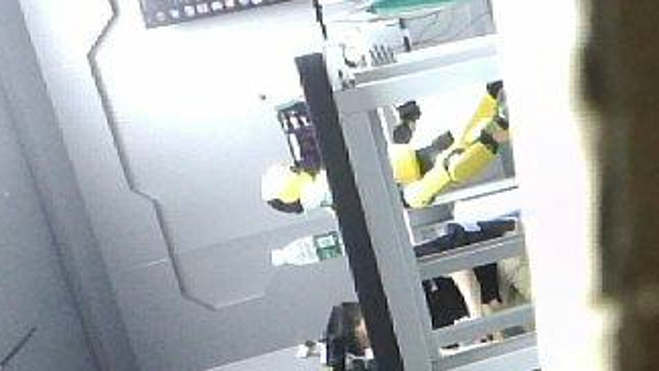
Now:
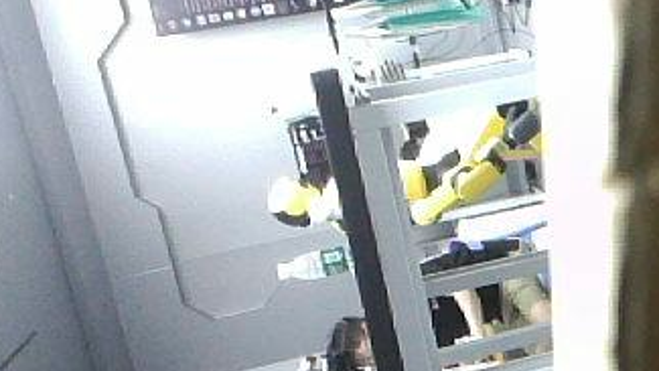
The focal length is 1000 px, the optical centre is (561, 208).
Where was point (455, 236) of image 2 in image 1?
[451, 218]
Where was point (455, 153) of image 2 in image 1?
[447, 135]
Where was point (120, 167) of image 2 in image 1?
[114, 161]
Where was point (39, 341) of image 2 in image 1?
[39, 336]
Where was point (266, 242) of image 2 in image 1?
[262, 230]
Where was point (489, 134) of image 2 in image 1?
[480, 115]
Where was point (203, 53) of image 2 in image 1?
[192, 43]
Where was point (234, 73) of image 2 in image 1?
[224, 63]
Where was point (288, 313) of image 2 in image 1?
[287, 299]
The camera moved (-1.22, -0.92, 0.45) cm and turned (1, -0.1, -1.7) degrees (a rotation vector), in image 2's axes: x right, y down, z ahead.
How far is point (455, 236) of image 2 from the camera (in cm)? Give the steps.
Match in image 1: (451, 218)
Lens distortion: small
With the camera's turn undone = (451, 218) rotated by (-1, 0.1, 1.7) degrees = (452, 232)
Shift in y = 232 - 236 = -4 px, too small to triangulate
Estimated depth: about 346.7 cm
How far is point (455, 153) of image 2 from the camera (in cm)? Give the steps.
Match in image 1: (447, 135)
Lens distortion: small
With the camera's turn undone = (447, 135) rotated by (-1, 0.1, 1.7) degrees = (451, 149)
Shift in x = 451 - 455 = -4 px, too small to triangulate
Estimated depth: about 340.1 cm
